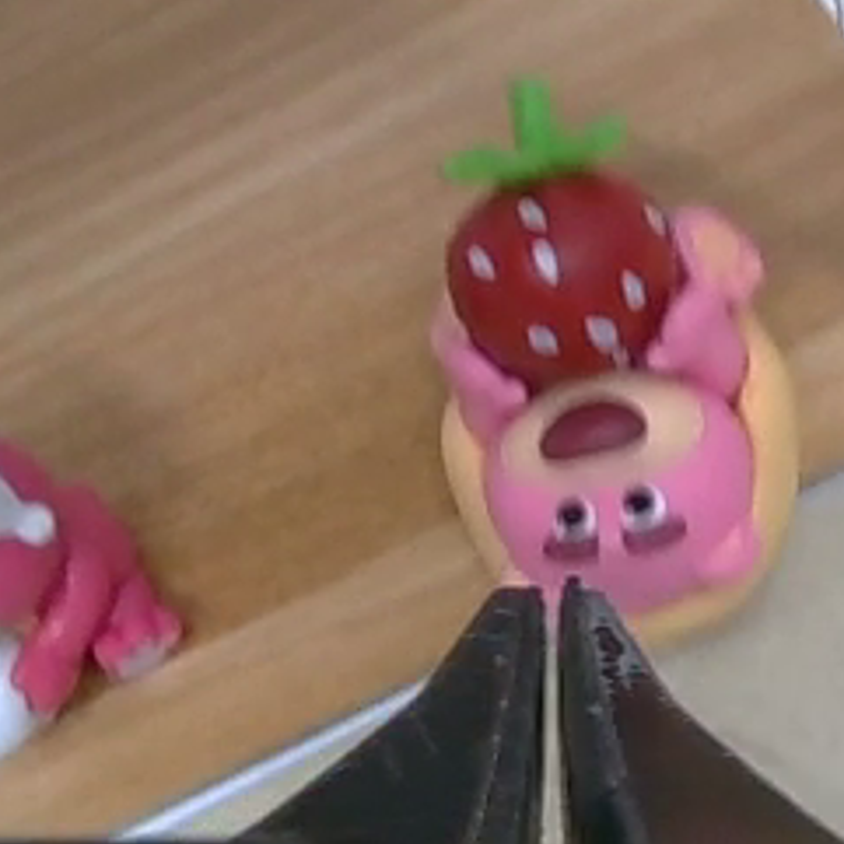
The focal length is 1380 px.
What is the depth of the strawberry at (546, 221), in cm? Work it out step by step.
Real size ≈ 3.7 cm
Edges: (511, 117), (597, 372)
Size in the image = sqrt((597 - 511)^2 + (372 - 117)^2) = 269 px
Distance from the camera = focal length * real size / size in the image = 1380 * 3.7 / 269 = 19.0 cm
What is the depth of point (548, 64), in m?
0.247
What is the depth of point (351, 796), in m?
0.089
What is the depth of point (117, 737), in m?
0.226
